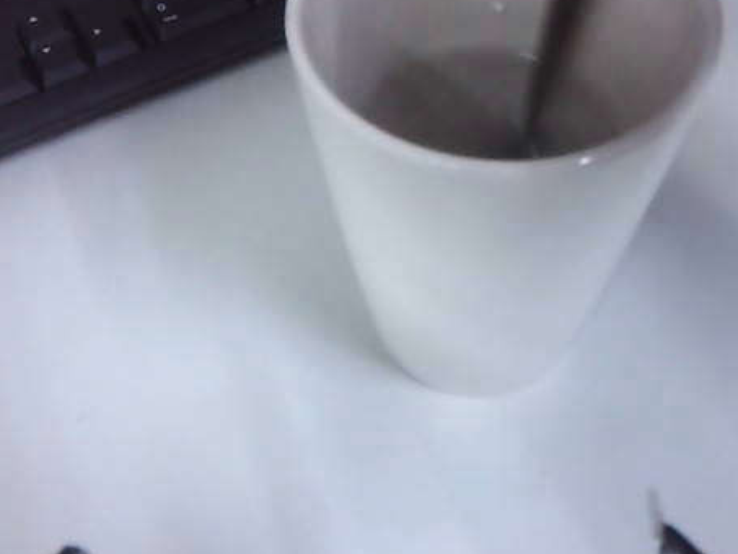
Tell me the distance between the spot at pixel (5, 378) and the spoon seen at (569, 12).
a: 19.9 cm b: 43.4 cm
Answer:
a: 19.9 cm
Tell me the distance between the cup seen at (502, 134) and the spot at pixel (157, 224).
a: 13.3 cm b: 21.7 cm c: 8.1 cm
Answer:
a: 13.3 cm
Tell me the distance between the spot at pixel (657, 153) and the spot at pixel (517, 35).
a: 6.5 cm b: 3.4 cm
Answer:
a: 6.5 cm
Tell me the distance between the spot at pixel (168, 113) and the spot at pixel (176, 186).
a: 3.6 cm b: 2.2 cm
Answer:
a: 3.6 cm
